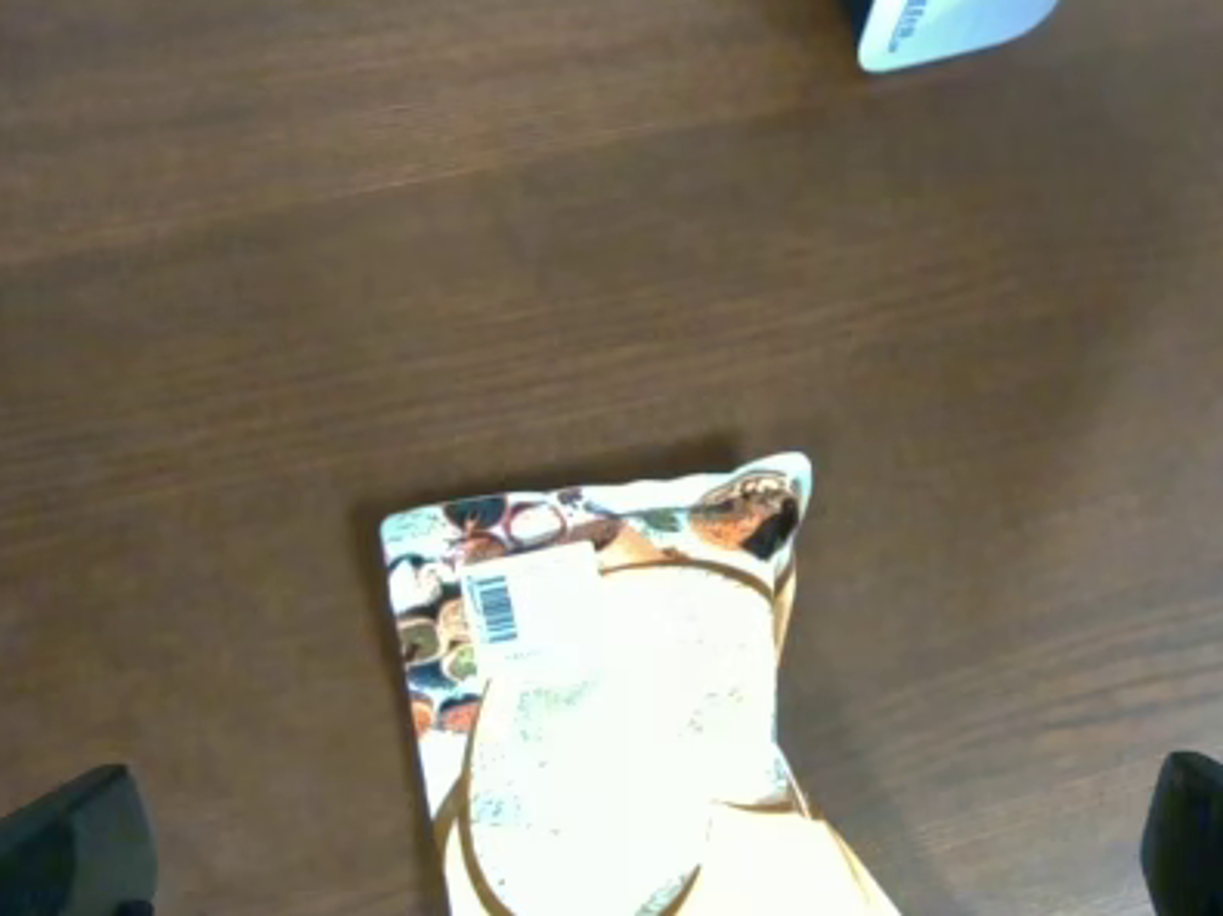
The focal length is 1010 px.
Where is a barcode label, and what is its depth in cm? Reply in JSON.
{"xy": [534, 592], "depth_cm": 35.8}
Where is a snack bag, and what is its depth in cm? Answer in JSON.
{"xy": [664, 892], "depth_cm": 34.1}
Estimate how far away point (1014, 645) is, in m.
0.386
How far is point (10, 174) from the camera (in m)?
0.375
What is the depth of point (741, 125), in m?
0.411
